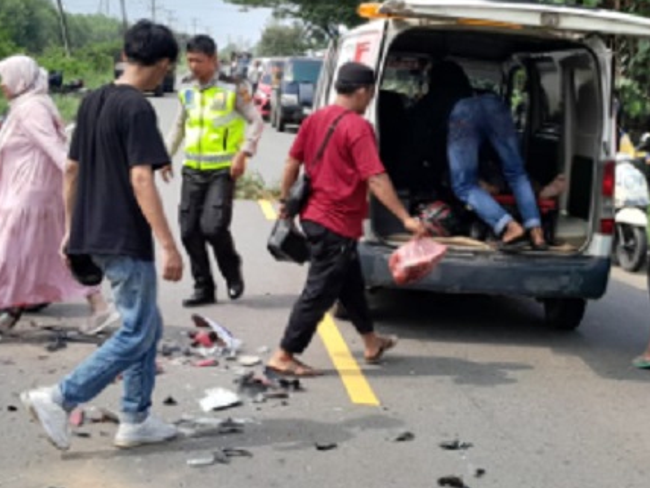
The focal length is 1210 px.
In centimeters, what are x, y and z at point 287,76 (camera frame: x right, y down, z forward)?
(-94, -427, 3099)

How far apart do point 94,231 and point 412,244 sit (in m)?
2.17

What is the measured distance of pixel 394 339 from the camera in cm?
761

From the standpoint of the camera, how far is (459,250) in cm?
772

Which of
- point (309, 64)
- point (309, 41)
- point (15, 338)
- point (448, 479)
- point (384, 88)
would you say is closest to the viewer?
point (448, 479)

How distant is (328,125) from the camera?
6786 mm

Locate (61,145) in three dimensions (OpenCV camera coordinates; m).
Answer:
(-1.56, -0.59, 7.39)

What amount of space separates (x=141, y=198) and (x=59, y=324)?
3.03m

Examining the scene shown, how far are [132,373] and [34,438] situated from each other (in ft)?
1.89

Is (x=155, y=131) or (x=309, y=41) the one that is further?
(x=309, y=41)

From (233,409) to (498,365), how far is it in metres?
1.90

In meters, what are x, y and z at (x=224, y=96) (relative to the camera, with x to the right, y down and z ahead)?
(-0.74, -1.08, 8.97)

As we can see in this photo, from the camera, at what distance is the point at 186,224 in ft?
29.5

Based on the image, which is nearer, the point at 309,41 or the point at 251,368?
the point at 251,368

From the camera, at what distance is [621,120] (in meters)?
13.1

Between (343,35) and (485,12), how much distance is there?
182 centimetres

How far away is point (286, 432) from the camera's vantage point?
5874mm

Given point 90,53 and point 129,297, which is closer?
point 129,297

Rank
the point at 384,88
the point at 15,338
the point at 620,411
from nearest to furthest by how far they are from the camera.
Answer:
the point at 620,411 < the point at 15,338 < the point at 384,88

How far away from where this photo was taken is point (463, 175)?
8.25 m

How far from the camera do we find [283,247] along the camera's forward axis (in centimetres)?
722

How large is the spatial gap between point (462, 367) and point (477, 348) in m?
0.54

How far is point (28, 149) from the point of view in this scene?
747 centimetres
